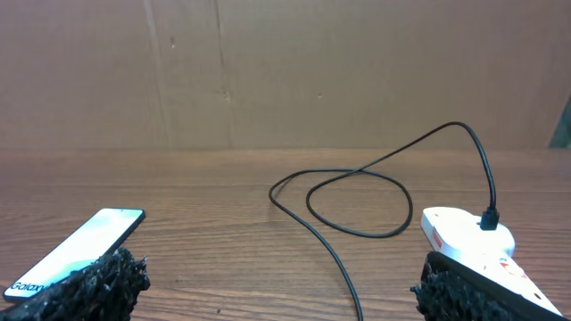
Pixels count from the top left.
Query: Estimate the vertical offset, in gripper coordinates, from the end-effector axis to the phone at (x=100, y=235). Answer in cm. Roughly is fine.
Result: Down 18 cm
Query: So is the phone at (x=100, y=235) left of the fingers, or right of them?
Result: Left
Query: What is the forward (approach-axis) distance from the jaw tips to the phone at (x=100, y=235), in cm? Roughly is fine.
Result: Roughly 23 cm
